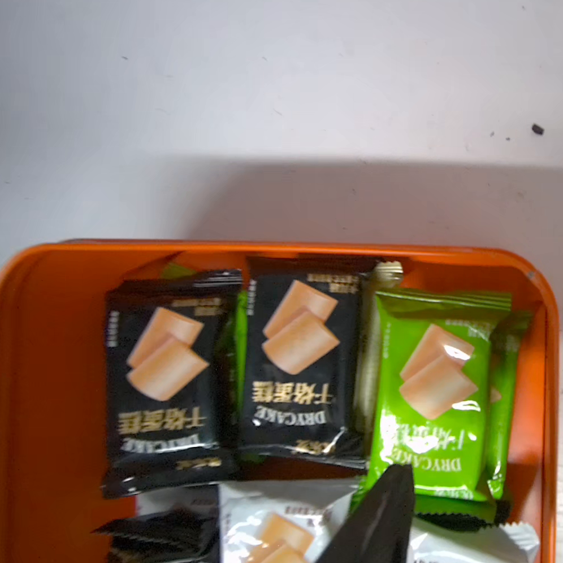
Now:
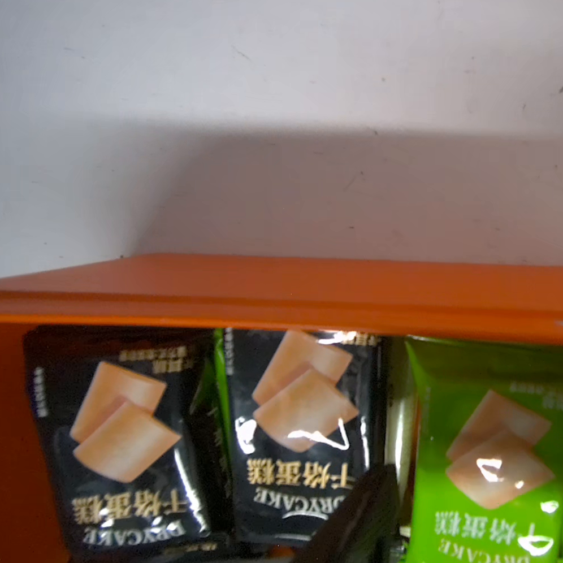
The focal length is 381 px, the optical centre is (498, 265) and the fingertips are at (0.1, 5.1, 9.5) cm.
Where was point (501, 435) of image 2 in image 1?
[439, 359]
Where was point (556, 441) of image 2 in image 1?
[478, 362]
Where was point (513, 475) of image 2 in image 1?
[447, 390]
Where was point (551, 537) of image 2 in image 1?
[476, 439]
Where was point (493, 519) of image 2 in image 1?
[434, 427]
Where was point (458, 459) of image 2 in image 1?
[409, 379]
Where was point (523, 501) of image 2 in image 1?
[455, 411]
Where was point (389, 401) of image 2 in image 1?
[362, 348]
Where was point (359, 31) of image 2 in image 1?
[357, 97]
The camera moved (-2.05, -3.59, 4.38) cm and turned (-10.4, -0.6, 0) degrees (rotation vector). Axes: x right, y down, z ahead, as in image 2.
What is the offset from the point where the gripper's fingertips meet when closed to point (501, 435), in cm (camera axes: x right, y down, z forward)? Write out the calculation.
Match in image 1: (439, 359)
Lens distortion: small
With the camera's turn undone = (439, 359) rotated by (10.4, 0.6, 0) degrees = (445, 288)
Disparity in y = 288 - 435 = -147 px
Pixels from centre = 288 - 265 = 23 px
Depth = (focal length × move down - pixels from centre × move ahead) / disparity = (381 × (-3.59) - 23 × 4.38) / (-147) = (-1367.79 - 100.74) / (-147) = -1468.53 / (-147) = 10.0 cm
Right of the camera ≈ 0.1 cm
Down from the camera ≈ 4.2 cm
Offset = (right, down, depth) - fingertips = (0.1, 4.2, 10.0) - (0.1, 5.1, 9.5) = (0.0, -0.9, 0.5) cm
Is that point where the fingertips would close? maybe
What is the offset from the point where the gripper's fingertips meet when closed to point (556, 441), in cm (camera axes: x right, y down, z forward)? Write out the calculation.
Match in image 1: (478, 362)
Lens distortion: small
With the camera's turn undone = (478, 362) rotated by (10.4, 0.6, 0) degrees = (483, 291)
Disparity in y = 291 - 441 = -150 px
Pixels from centre = 291 - 265 = 26 px
Depth = (focal length × move down - pixels from centre × move ahead) / disparity = (381 × (-3.59) - 26 × 4.38) / (-150) = (-1367.79 - 113.88) / (-150) = -1481.67 / (-150) = 9.9 cm
Right of the camera ≈ 1.5 cm
Down from the camera ≈ 4.3 cm
Offset = (right, down, depth) - fingertips = (1.5, 4.3, 9.9) - (0.1, 5.1, 9.5) = (1.4, -0.8, 0.4) cm
Is that point where the fingertips would close? maybe
